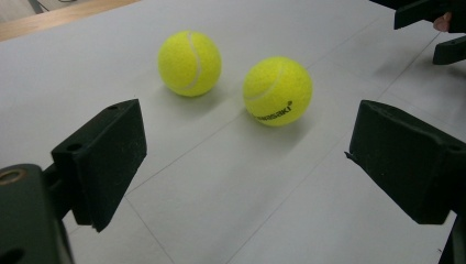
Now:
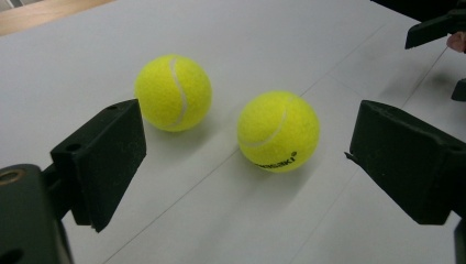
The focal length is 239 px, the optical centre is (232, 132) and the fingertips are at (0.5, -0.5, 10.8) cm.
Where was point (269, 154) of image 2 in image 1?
[269, 104]
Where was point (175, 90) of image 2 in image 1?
[192, 55]
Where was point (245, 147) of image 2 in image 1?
[249, 102]
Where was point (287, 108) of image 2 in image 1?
[283, 65]
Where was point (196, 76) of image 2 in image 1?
[208, 46]
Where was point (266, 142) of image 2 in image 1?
[266, 93]
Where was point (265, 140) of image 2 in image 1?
[265, 91]
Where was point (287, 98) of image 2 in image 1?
[284, 59]
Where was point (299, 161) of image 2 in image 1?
[295, 111]
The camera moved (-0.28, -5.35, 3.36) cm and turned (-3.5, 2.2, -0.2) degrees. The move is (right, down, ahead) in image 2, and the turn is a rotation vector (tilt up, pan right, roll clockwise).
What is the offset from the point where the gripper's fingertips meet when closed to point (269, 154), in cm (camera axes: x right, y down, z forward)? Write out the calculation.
Match in image 1: (269, 104)
Lens distortion: small
Corrected for the turn = (269, 104) rotated by (3.5, -2.2, 0.2) degrees = (260, 89)
Disparity in y = 89 − 154 = -65 px
Pixels from centre = 89 − 132 = -43 px
Depth = (focal length × move down − pixels from centre × move ahead) / disparity = (239 × (-5.35) − (-43) × 3.36) / (-65) = (-1278.65 − (-144.48)) / (-65) = -1134.17 / (-65) = 17.4 cm
Right of the camera = (x − centre x) × depth / focal length = (269 − 232) × 17.4 / 239 = 2.7 cm
Down from the camera = (y − centre y) × depth / focal length = (154 − 132) × 17.4 / 239 = 1.6 cm
Offset = (right, down, depth) − fingertips = (2.7, 1.6, 17.4) − (0.5, -0.5, 10.8) = (2.2, 2.1, 6.6) cm
Between the fingers? no
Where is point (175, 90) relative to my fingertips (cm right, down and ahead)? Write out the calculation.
Match in image 1: (192, 55)
Lens distortion: small
Corrected for the turn = (192, 55) rotated by (3.5, -2.2, 0.2) degrees = (182, 38)
Disparity in y = 38 − 90 = -52 px
Pixels from centre = 38 − 132 = -94 px
Depth = (focal length × move down − pixels from centre × move ahead) / disparity = (239 × (-5.35) − (-94) × 3.36) / (-52) = (-1278.65 − (-315.84)) / (-52) = -962.81 / (-52) = 18.5 cm
Right of the camera = (x − centre x) × depth / focal length = (175 − 232) × 18.5 / 239 = -4.4 cm
Down from the camera = (y − centre y) × depth / focal length = (90 − 132) × 18.5 / 239 = -3.3 cm
Offset = (right, down, depth) − fingertips = (-4.4, -3.3, 18.5) − (0.5, -0.5, 10.8) = (-4.9, -2.8, 7.7) cm
Between the fingers? no
